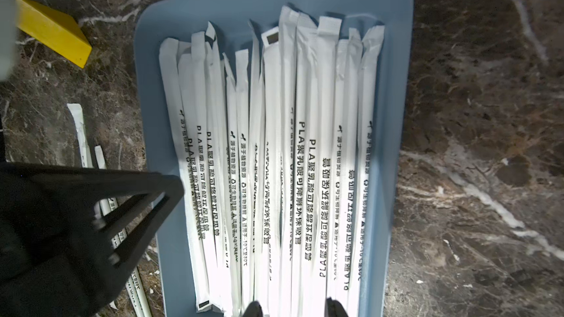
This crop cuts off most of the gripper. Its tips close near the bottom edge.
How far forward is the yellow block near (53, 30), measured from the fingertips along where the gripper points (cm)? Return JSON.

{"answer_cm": 19.8}

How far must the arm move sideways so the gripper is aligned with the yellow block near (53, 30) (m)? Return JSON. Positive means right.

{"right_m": -0.241}

